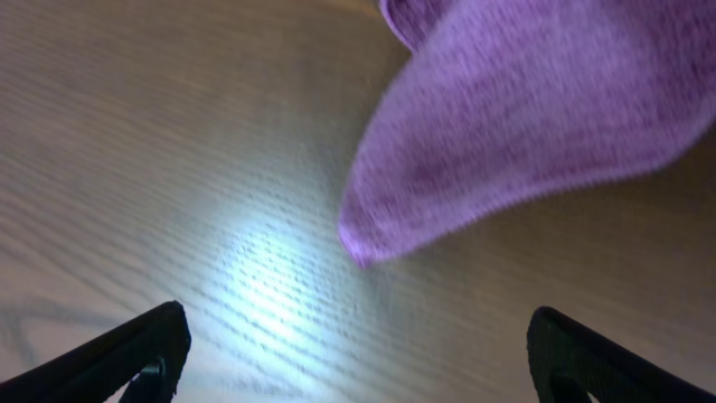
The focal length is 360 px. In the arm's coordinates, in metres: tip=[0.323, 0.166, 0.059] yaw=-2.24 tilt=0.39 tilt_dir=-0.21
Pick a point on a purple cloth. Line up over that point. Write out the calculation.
Purple cloth: at (550, 96)
Spot straight below the gripper: (383, 265)
Offset right in the image: about 0.061 m
Offset up in the image: about 0.070 m
Image right, in the arm's axes = (cos(yaw), sin(yaw)) = (cos(-2.24), sin(-2.24)) = (-0.620, -0.784)
Image up, in the arm's axes = (-sin(yaw), cos(yaw)) = (0.784, -0.620)
Move = offset right * image right + offset up * image up = 0.061 * (-0.620, -0.784) + 0.070 * (0.784, -0.620) = (0.017, -0.091) m
New position = tip + move = (0.323, 0.166) + (0.017, -0.091) = (0.340, 0.075) m
Distance to move = sqrt(0.017^2 + (-0.091)^2) = 0.093 m
Lined up before the move (within 0.02 m)? 0.093 >= 0.02, so no
